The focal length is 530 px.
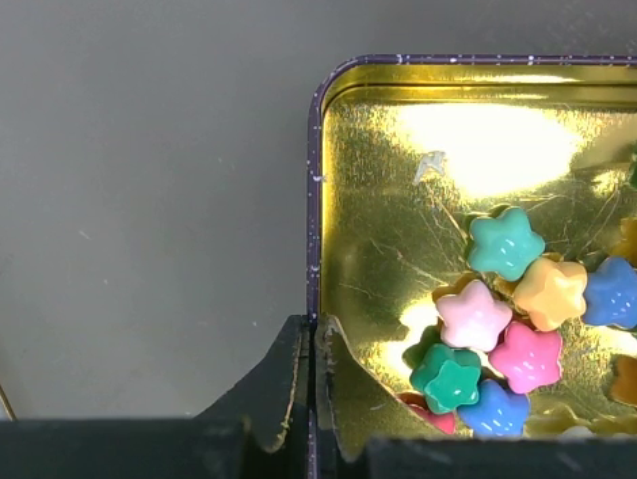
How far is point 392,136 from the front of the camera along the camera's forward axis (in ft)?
0.56

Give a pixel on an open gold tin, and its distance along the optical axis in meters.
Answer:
[412,208], 0.176 meters

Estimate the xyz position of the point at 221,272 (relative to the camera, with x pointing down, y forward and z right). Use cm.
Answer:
(1.4, 22.9, -4.2)

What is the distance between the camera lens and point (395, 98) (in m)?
0.17

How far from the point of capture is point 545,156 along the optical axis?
0.560ft

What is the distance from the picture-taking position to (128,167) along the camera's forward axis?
0.756 feet

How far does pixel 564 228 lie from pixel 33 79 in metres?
0.23

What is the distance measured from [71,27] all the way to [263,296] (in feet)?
0.46

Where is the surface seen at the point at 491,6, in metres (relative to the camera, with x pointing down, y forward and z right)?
(-0.082, 0.190, 0.061)

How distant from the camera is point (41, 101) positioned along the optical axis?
23.4cm

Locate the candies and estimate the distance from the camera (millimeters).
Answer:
(549, 296), 170 millimeters

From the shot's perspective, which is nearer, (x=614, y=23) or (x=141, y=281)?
(x=614, y=23)

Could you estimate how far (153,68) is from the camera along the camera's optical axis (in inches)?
8.68

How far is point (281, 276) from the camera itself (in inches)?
8.81

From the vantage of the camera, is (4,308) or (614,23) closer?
(614,23)

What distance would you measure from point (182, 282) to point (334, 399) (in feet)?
0.53

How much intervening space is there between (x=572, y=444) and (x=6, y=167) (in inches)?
10.63

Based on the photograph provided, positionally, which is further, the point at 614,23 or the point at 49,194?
the point at 49,194

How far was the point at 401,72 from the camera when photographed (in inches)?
6.01
